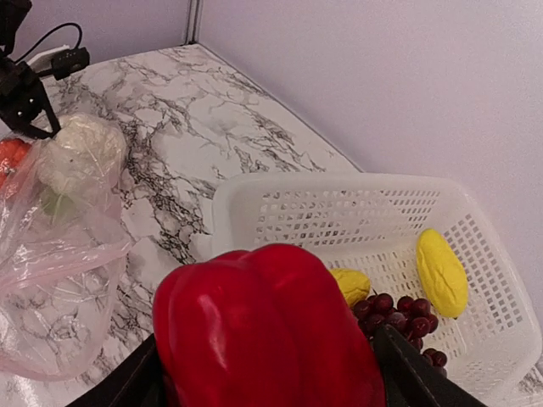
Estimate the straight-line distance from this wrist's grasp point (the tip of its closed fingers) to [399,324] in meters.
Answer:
0.194

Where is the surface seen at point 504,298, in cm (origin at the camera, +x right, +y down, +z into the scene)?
(30.0, 12.2, 26.5)

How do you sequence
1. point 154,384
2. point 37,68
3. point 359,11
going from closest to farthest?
point 154,384, point 37,68, point 359,11

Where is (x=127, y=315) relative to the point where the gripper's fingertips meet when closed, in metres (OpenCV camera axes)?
(-0.136, 0.062, 0.159)

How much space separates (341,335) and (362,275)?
9.09 inches

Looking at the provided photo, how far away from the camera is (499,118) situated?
0.290 metres

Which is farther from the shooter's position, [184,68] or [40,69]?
[184,68]

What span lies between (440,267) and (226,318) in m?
0.333

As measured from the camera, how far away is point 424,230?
13.80 inches

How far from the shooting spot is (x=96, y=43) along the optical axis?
1.859 ft

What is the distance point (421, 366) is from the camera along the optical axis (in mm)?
64

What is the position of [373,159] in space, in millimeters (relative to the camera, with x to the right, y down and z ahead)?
(188, -71, 476)

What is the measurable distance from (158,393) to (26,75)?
1.183ft

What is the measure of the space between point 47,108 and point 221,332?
0.364m

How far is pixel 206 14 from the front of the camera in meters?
0.656

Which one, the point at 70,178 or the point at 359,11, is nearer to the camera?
the point at 70,178

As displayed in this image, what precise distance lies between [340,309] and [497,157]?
386 millimetres

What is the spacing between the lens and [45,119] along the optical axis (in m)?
0.290

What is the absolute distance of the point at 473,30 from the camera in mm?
269

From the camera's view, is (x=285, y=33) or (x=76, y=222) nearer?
(x=76, y=222)

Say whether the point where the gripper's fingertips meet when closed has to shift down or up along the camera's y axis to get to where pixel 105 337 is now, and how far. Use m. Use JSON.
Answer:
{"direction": "down", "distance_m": 0.079}

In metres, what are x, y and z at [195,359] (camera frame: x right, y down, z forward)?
(-0.016, 0.037, 0.060)

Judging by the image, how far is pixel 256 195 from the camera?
0.263 meters

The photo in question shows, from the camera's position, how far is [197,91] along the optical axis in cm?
52.6

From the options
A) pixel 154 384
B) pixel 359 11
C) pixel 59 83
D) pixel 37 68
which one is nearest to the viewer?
pixel 154 384

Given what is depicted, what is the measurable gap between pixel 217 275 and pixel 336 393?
0.047 meters

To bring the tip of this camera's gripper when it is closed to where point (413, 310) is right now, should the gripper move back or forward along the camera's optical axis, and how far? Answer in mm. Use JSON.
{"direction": "forward", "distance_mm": 158}
